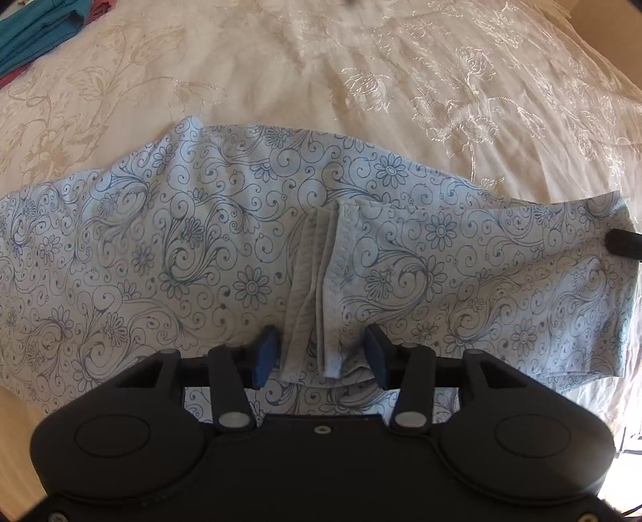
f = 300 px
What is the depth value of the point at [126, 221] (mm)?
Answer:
148 mm.
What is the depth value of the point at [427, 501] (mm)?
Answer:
38 mm.
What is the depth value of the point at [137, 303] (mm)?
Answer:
141 mm.
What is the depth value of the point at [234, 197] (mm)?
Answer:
157 mm.
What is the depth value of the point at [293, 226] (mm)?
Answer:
160 mm.
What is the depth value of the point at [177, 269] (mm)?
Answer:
149 mm.
